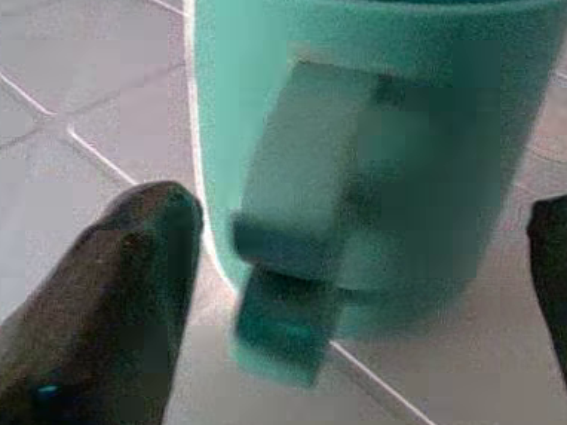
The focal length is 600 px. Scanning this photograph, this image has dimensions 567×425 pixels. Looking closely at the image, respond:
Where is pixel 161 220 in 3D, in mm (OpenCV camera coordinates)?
(-16, 1, 82)

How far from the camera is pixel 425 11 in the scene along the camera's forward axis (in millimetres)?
87

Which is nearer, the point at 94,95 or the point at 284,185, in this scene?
the point at 284,185

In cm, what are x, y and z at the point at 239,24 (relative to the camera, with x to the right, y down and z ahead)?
(-0.7, -3.1, 9.9)

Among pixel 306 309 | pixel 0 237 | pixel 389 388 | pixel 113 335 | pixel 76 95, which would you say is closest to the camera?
pixel 113 335

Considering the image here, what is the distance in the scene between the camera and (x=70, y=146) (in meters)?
0.212

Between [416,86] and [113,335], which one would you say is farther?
[416,86]

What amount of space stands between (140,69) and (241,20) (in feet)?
0.575

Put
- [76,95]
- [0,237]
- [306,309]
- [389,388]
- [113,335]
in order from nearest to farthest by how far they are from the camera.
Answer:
[113,335] < [306,309] < [389,388] < [0,237] < [76,95]

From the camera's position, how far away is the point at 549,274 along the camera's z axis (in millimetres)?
90

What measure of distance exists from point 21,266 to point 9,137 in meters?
0.069

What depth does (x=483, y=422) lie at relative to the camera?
5.25 inches

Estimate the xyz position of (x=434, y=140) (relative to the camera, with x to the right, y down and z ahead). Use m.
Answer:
(0.026, -0.012, 0.101)

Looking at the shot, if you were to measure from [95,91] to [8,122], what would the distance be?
0.119ft

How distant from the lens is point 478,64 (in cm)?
9.5

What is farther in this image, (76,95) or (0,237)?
(76,95)

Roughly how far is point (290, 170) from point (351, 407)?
0.072 metres

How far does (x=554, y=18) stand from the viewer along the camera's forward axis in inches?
3.95

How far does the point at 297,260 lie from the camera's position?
0.274ft

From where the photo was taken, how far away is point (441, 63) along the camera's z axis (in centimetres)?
9.2

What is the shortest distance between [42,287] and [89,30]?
25.0 centimetres

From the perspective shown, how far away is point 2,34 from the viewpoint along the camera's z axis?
282 mm

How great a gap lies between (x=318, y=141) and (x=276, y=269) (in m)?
0.019
